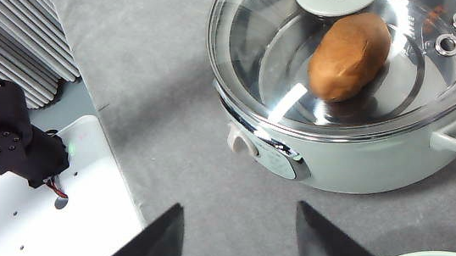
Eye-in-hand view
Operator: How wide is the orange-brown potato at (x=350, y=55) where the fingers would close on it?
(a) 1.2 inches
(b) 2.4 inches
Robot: (b)
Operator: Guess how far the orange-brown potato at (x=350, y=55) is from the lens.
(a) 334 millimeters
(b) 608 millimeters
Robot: (a)
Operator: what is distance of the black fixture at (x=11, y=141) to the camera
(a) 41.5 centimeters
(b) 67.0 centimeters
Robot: (a)
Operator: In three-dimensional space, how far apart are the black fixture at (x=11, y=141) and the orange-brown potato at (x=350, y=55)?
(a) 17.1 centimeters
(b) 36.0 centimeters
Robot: (b)
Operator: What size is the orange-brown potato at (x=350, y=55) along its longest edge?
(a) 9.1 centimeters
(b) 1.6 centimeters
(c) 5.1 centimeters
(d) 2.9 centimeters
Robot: (a)
